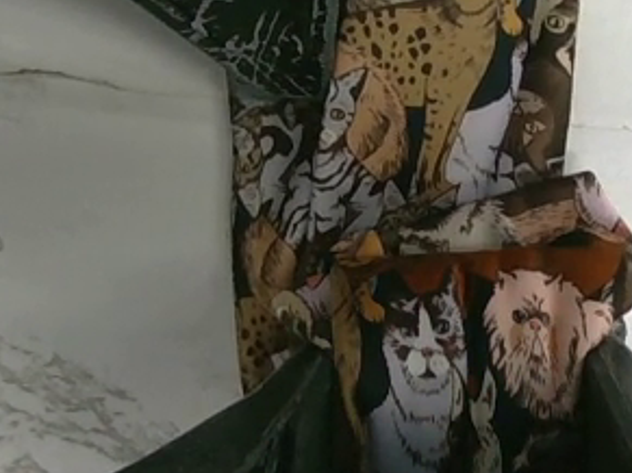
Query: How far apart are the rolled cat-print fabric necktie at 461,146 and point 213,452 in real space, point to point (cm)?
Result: 7.3 centimetres.
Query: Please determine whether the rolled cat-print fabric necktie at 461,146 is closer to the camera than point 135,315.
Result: Yes.
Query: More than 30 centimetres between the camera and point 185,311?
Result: No.
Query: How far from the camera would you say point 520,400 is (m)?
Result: 0.118 metres.
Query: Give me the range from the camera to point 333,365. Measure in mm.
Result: 127 millimetres.
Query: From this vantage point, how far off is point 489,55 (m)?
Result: 0.140 metres.
